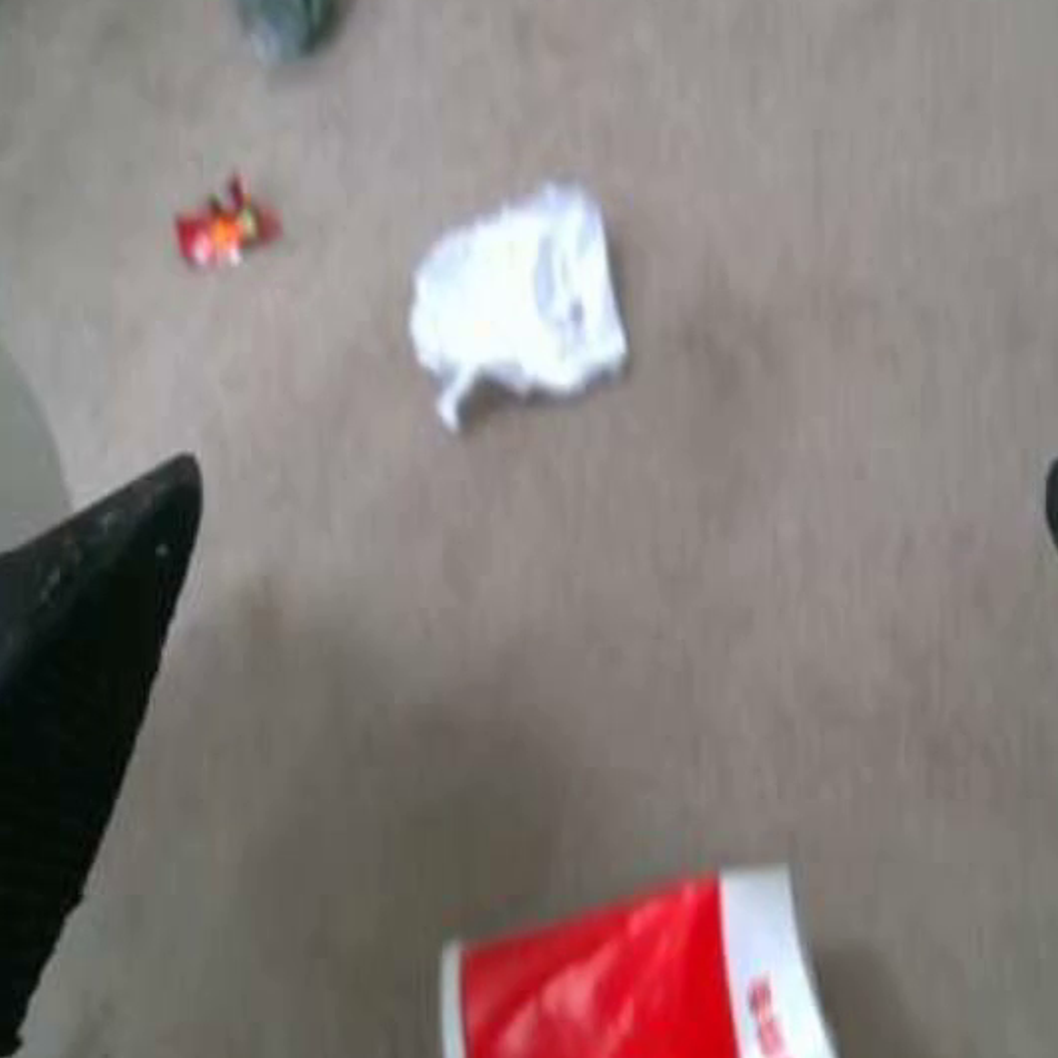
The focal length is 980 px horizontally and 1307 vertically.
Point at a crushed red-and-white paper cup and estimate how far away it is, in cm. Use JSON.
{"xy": [668, 999], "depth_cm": 27.4}
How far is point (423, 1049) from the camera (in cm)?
34.9
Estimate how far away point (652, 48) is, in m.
0.599
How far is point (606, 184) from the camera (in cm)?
54.9
